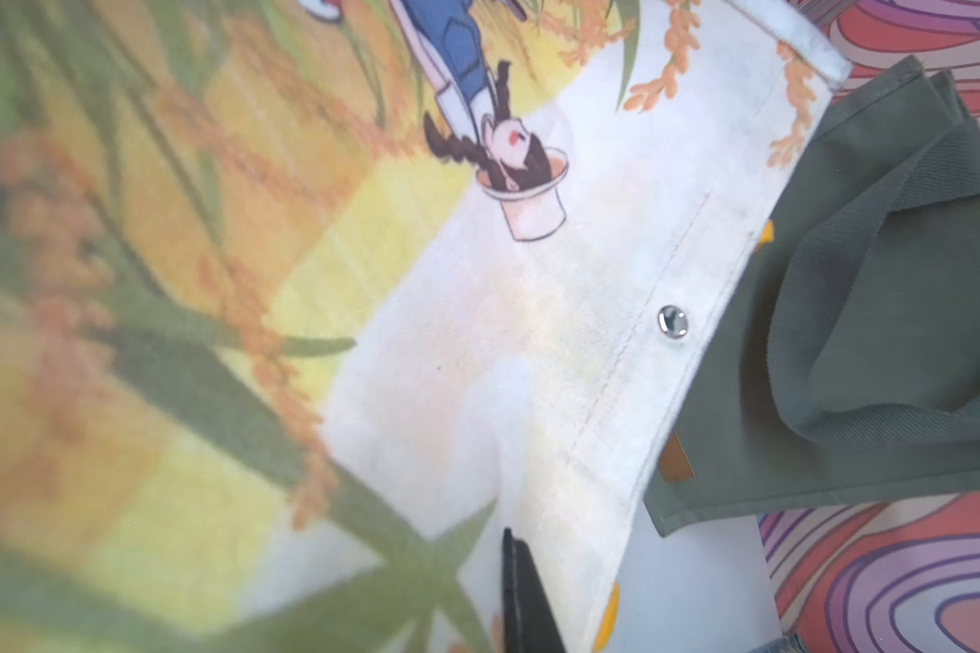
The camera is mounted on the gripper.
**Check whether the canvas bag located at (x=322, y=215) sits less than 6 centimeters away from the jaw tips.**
No

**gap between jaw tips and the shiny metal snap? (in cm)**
8.0 centimeters

